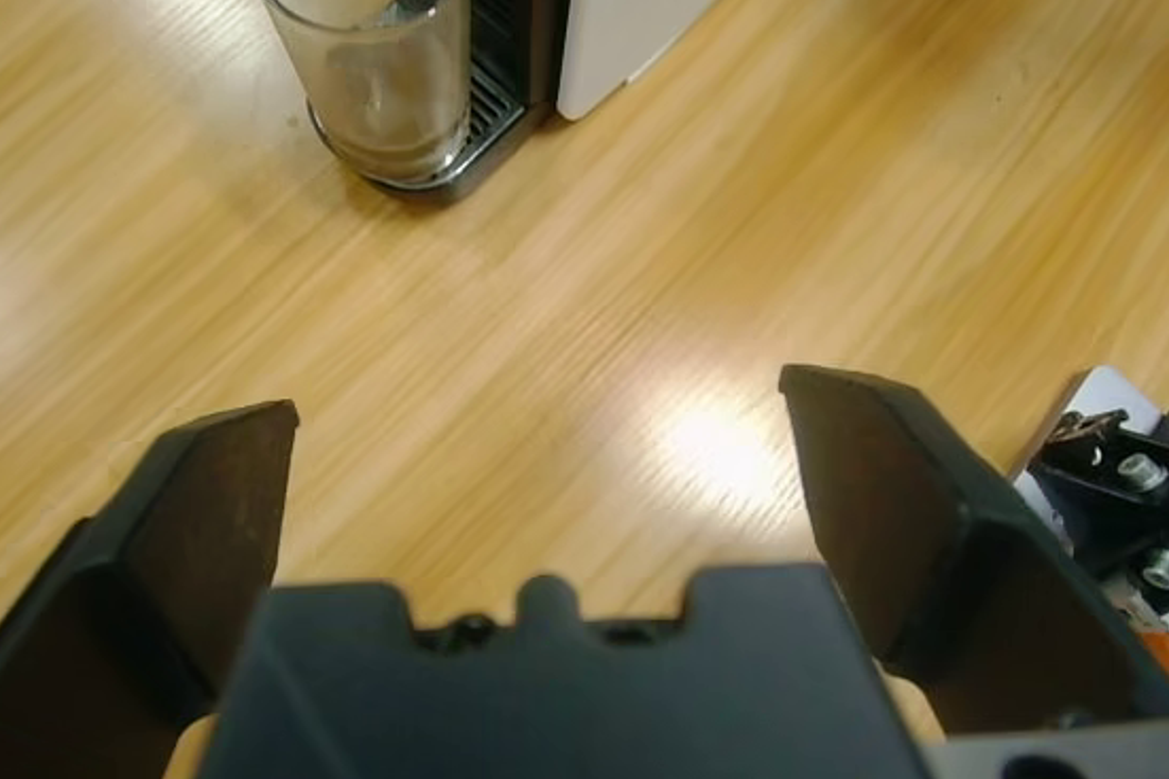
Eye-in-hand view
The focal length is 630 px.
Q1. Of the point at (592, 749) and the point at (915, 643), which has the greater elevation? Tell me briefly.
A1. It's the point at (592, 749).

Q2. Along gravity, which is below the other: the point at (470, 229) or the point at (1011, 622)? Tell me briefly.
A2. It's the point at (470, 229).

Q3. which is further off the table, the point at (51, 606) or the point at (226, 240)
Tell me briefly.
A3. It's the point at (51, 606).

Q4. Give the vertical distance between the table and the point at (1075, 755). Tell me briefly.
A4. Its height is 231 millimeters.

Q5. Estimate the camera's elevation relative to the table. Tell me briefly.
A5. It's 280 millimeters up.

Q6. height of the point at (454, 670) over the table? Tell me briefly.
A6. Its height is 226 millimeters.

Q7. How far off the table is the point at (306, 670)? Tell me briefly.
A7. Its height is 225 millimeters.

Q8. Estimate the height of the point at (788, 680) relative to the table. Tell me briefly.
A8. It's 230 millimeters up.

